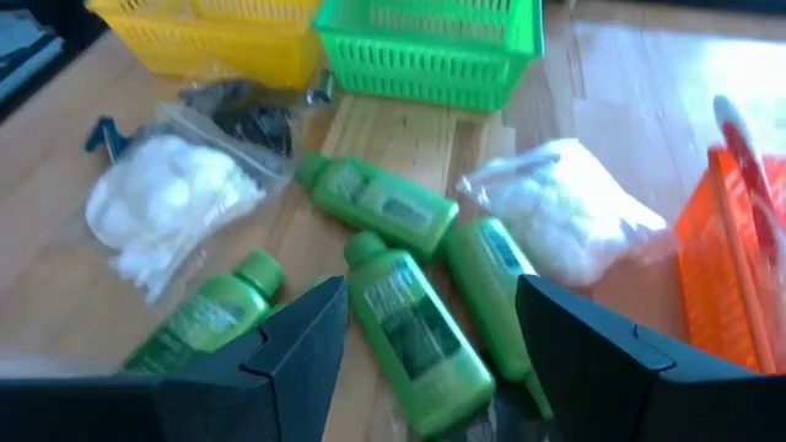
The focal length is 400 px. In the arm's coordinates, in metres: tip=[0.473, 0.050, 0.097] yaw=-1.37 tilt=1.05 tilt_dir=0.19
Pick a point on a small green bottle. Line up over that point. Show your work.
Small green bottle: pixel (230, 305)
Going straight down, the gripper lands at: (424, 372)
Error right in the picture ≈ -0.087 m
Error up in the picture ≈ 0.029 m
Picture right, in the arm's axes = (cos(yaw), sin(yaw)) = (cos(-1.37), sin(-1.37)) = (0.199, -0.980)
Picture up, in the arm's axes = (-sin(yaw), cos(yaw)) = (0.980, 0.199)
Move = error right × picture right + error up × picture up = -0.087 × (0.199, -0.980) + 0.029 × (0.980, 0.199) = (0.011, 0.091) m
New position = tip + move = (0.473, 0.050) + (0.011, 0.091) = (0.484, 0.141) m
Distance to move = √(0.011² + 0.091²) = 0.092 m
Lined up to begin with (within 0.02 m)? 0.092 ≥ 0.02, so no
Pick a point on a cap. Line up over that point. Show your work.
Cap: pixel (366, 246)
Going straight down, the gripper lands at: (424, 372)
Error right in the picture ≈ -0.028 m
Error up in the picture ≈ 0.065 m
Picture right, in the arm's axes = (cos(yaw), sin(yaw)) = (cos(-1.37), sin(-1.37)) = (0.199, -0.980)
Picture up, in the arm's axes = (-sin(yaw), cos(yaw)) = (0.980, 0.199)
Move = error right × picture right + error up × picture up = -0.028 × (0.199, -0.980) + 0.065 × (0.980, 0.199) = (0.058, 0.040) m
New position = tip + move = (0.473, 0.050) + (0.058, 0.040) = (0.531, 0.090) m
Distance to move = √(0.058² + 0.040²) = 0.070 m
Lined up to begin with (within 0.02 m)? 0.070 ≥ 0.02, so no
